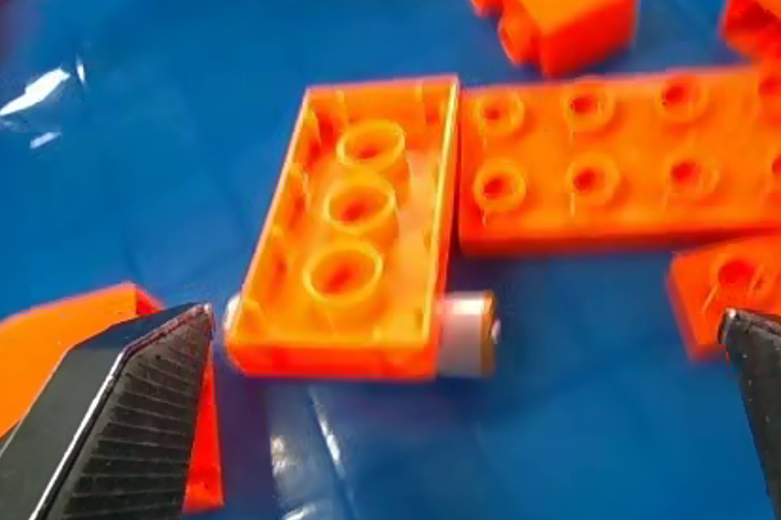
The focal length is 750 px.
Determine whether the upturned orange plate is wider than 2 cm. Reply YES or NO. YES
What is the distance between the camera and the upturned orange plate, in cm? 13.1
